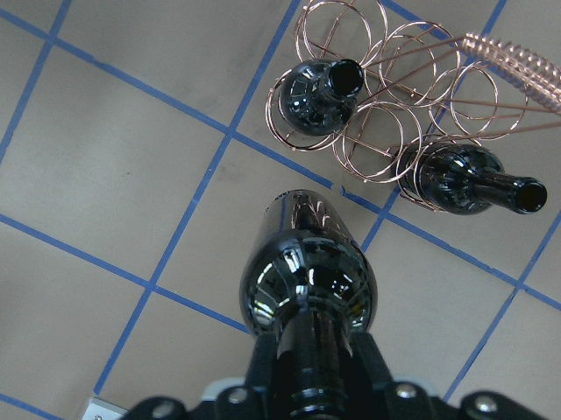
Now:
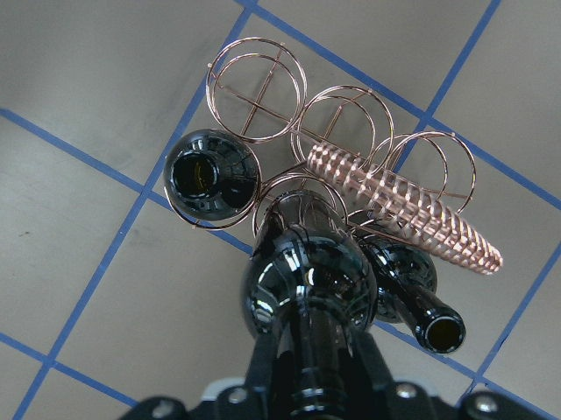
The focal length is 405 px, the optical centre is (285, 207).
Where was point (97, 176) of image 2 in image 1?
[188, 120]
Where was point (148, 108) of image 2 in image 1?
[230, 56]
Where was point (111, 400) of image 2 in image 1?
[205, 317]
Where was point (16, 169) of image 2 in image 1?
[117, 116]
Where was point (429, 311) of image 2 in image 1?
[515, 183]
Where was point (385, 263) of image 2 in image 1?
[462, 165]
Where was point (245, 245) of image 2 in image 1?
[317, 176]
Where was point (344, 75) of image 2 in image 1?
[400, 20]
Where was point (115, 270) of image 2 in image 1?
[205, 203]
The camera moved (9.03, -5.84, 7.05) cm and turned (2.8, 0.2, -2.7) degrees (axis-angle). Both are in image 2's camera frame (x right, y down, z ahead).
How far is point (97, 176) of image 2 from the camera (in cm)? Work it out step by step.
Same point in image 1: (188, 120)
Lens distortion: small
Corrected for the turn = (188, 120) rotated by (-2.8, -0.2, 2.7) degrees = (191, 136)
Disparity in x = 191 - 97 = 94 px
Pixels from centre = 191 - 285 = -94 px
Depth = (focal length · move right - pixels from centre · move ahead) / disparity = (405 · 9.03 - (-94) · 7.05) / 94 = (3657.15 - (-662.7)) / 94 = 4319.85 / 94 = 46.0 cm
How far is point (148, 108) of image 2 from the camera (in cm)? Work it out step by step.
Same point in image 1: (230, 56)
Lens distortion: small
Corrected for the turn = (230, 56) rotated by (-2.8, -0.2, 2.7) degrees = (236, 76)
Disparity in x = 236 - 148 = 88 px
Pixels from centre = 236 - 285 = -49 px
Depth = (focal length · move right - pixels from centre · move ahead) / disparity = (405 · 9.03 - (-49) · 7.05) / 88 = (3657.15 - (-345.45)) / 88 = 4002.6 / 88 = 45.5 cm
